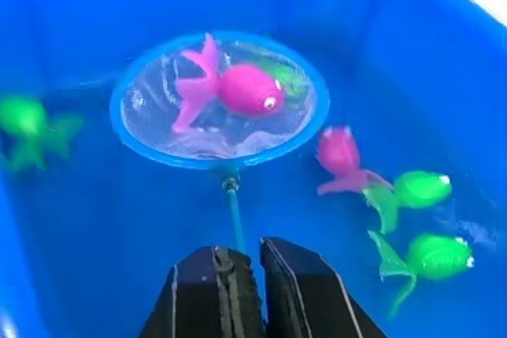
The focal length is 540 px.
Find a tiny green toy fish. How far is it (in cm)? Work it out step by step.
Location: (437, 257)
Edges: (380, 274), (472, 251)
Apparent span = sqrt((472 - 380)^2 + (274 - 251)^2) = 95 px
Real span ≈ 3.5 cm
Distance = focal length * real span / apparent span = 540 * 3.5 / 95 = 19.9 cm
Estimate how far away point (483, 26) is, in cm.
20.0
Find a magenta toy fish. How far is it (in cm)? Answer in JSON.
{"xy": [248, 93], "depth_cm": 18.5}
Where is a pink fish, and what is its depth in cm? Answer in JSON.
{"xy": [337, 145], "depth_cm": 21.9}
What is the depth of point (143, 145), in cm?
17.0
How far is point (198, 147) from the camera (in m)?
0.174
